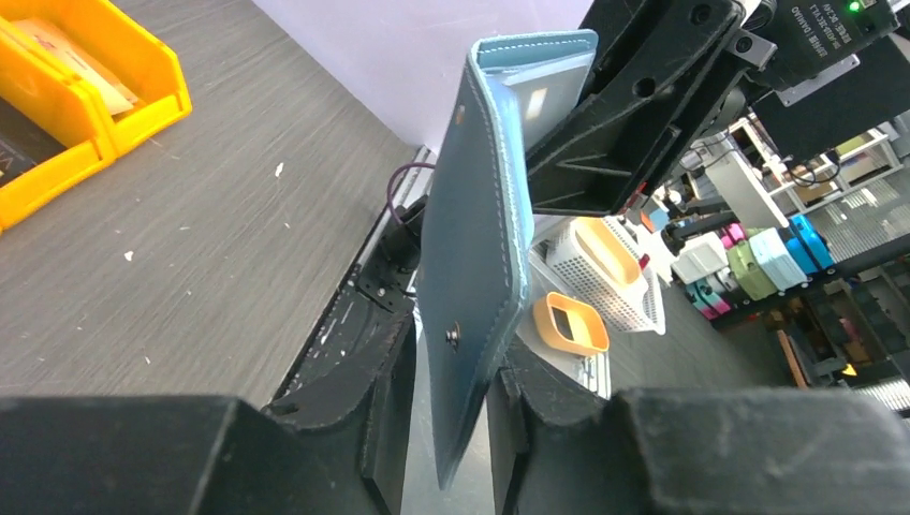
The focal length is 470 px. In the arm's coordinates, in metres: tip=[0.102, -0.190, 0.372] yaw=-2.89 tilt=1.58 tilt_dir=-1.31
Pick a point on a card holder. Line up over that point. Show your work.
Card holder: pixel (479, 219)
Spot straight below the gripper: (143, 511)
Offset right in the picture ≈ -0.028 m, ignoring height (the point only appears right of the landing spot because of the viewpoint)
Offset up in the picture ≈ -0.007 m, ignoring height (the point only appears above the landing spot because of the viewpoint)
Picture right, in the arm's axes = (cos(yaw), sin(yaw)) = (cos(-2.89), sin(-2.89)) = (-0.969, -0.249)
Picture up, in the arm's axes = (-sin(yaw), cos(yaw)) = (0.249, -0.969)
Move = offset right * picture right + offset up * picture up = -0.028 * (-0.969, -0.249) + (-0.007) * (0.249, -0.969) = (0.025, 0.014) m
New position = tip + move = (0.102, -0.190) + (0.025, 0.014) = (0.127, -0.176) m
Distance to move = sqrt(0.025^2 + 0.014^2) = 0.029 m
Lined up before moving (within 0.02 m)? 0.029 >= 0.02, so no
